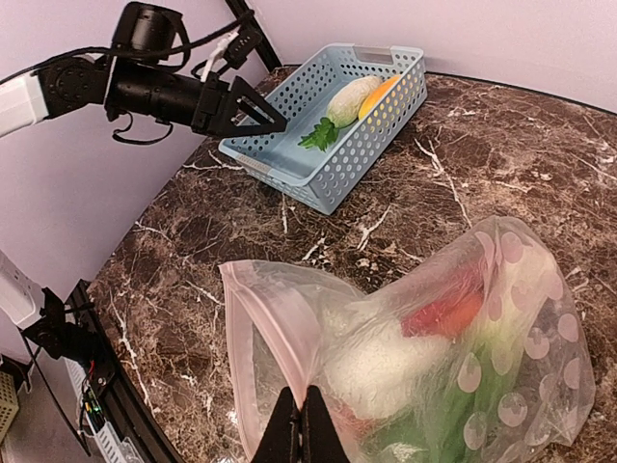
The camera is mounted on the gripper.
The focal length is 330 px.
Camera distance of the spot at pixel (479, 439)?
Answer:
The camera is 20.2 cm from the spot at pixel (479, 439).
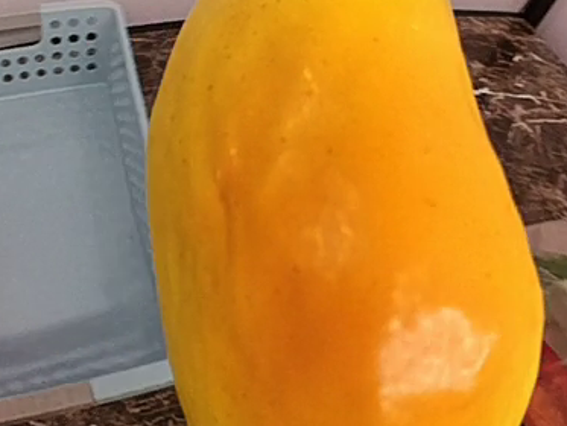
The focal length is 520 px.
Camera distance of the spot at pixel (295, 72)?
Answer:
The camera is 6.5 cm from the spot at pixel (295, 72).
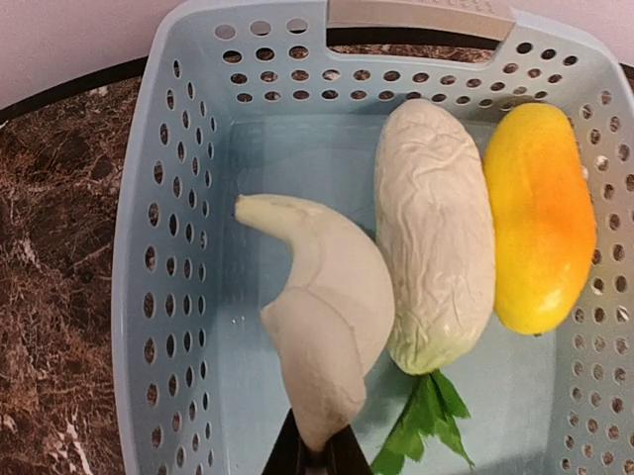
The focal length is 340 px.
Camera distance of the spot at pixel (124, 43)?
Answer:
The camera is 19.4 cm from the spot at pixel (124, 43).
